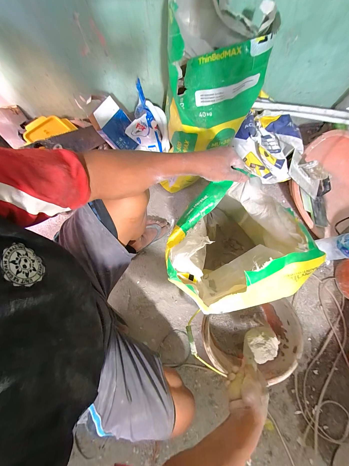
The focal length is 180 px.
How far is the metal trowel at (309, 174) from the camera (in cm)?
73.6
